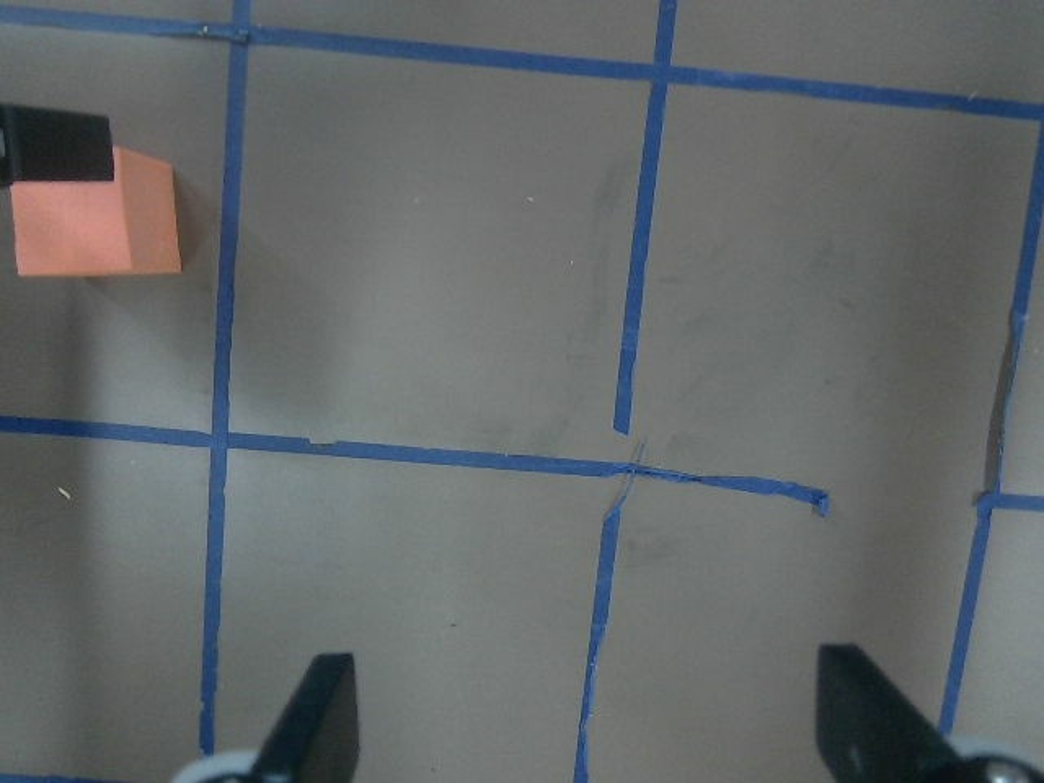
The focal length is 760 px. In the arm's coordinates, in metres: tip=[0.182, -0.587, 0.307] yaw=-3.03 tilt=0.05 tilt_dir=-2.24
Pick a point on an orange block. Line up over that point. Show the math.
Orange block: at (77, 229)
Spot straight below the gripper: (532, 453)
Offset right in the image ≈ -0.232 m
Offset up in the image ≈ 0.131 m
Image right, in the arm's axes = (cos(yaw), sin(yaw)) = (cos(-3.03), sin(-3.03)) = (-0.994, -0.111)
Image up, in the arm's axes = (-sin(yaw), cos(yaw)) = (0.111, -0.994)
Move = offset right · image right + offset up · image up = -0.232 · (-0.994, -0.111) + 0.131 · (0.111, -0.994) = (0.245, -0.104) m
Target = tip + move = (0.182, -0.587) + (0.245, -0.104) = (0.427, -0.691) m
Length of the move = √(0.245² + (-0.104)²) = 0.266 m
Lined up already (within 0.02 m)? 0.266 ≥ 0.02, so no
